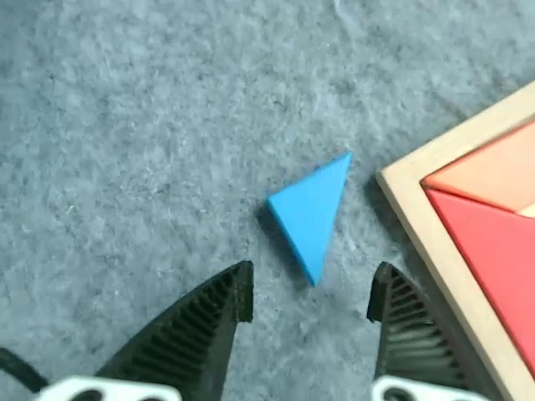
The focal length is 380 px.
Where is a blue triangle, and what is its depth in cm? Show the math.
Pixel: (303, 208)
Endpoints: (267, 202), (334, 220)
Span in the image = √((334 - 267)² + (220 - 202)²) = 69 px
Physical span ≈ 2.4 cm
Distance from the camera = focal length · physical span / span in the image = 380 · 2.4 / 69 = 13.2 cm
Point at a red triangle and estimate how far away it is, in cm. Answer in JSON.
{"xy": [493, 237], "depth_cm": 13.0}
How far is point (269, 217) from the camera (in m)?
0.136
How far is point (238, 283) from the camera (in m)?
0.112
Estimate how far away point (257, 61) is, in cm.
13.8
